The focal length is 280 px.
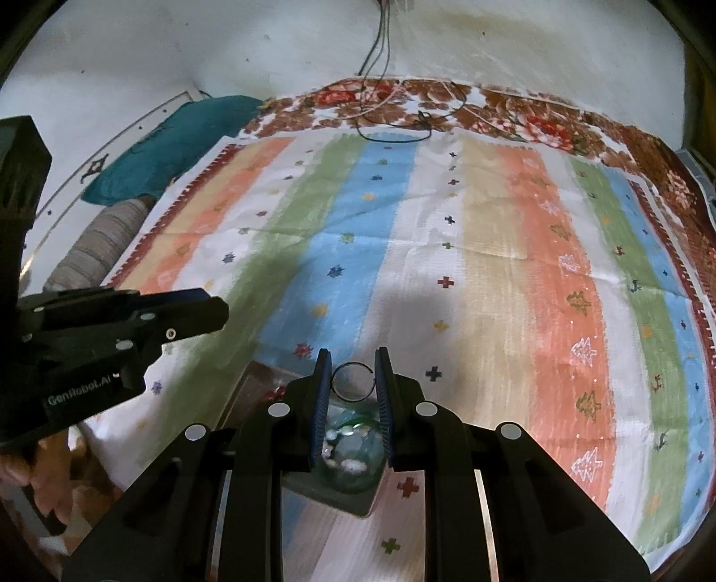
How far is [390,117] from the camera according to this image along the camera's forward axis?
2.157ft

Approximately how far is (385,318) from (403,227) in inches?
5.97

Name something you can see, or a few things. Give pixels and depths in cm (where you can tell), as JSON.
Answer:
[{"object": "tray", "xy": [330, 493], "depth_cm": 19.4}, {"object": "striped pillow", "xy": [93, 246]}, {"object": "thin dark wire bangle", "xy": [353, 382]}, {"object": "teal cloth", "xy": [169, 139], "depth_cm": 62.3}, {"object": "greenish glass-like bead bracelet", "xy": [353, 452]}]

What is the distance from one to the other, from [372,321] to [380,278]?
6.0 cm

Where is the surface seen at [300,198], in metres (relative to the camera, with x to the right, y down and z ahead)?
(-0.102, -0.171, 0.474)

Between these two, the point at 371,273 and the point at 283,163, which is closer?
the point at 371,273

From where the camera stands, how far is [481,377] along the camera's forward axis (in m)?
0.246

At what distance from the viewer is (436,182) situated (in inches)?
17.63

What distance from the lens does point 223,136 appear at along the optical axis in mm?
735

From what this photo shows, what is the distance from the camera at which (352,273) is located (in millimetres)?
351

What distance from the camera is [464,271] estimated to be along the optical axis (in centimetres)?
32.4

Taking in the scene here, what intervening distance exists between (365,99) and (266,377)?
0.864 metres

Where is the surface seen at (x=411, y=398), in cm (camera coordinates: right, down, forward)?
(1.8, 3.6, 8.7)

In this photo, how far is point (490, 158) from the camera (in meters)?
0.485

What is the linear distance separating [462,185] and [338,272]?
274 mm

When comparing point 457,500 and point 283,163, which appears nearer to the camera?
point 457,500

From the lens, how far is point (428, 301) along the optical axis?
1.012 feet

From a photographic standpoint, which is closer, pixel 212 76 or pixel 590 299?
pixel 590 299
